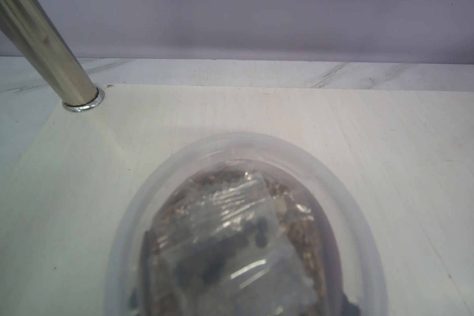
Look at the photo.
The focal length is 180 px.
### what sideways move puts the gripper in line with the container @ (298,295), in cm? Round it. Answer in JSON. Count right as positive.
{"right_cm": 2}

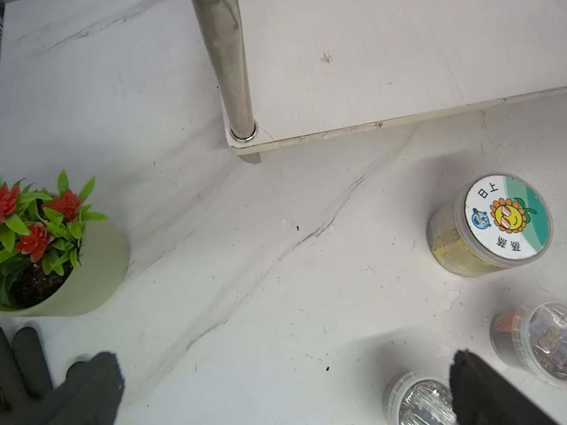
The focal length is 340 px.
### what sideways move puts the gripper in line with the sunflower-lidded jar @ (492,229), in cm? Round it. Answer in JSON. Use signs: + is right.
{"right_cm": 18}

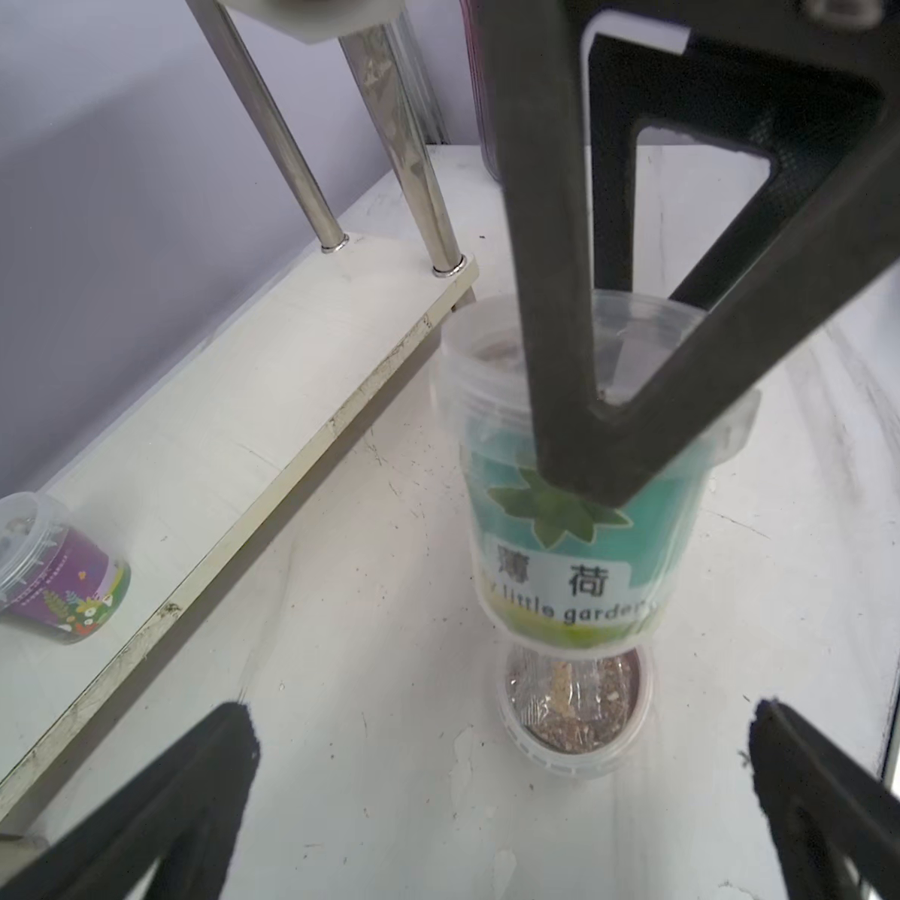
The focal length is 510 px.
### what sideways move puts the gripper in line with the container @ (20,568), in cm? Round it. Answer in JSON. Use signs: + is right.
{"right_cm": -25}

